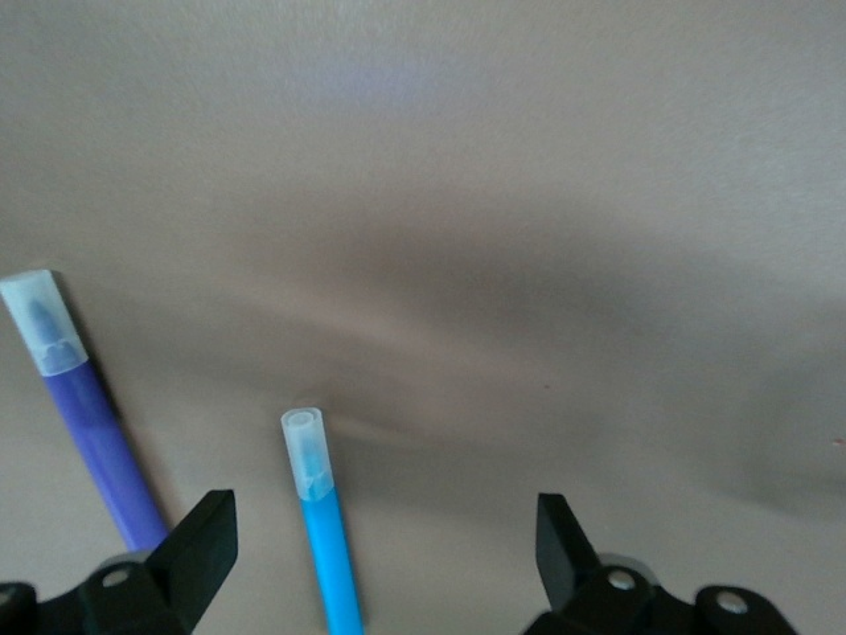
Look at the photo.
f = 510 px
1. Robot: what's my move to the purple pen near column 31, row 294 in my own frame, on all axes in millimeters?
Left by 127 mm, up by 67 mm and forward by 22 mm.
2. tool tip to the blue marker near column 300, row 423, distance please
Use millimeters.
54 mm.
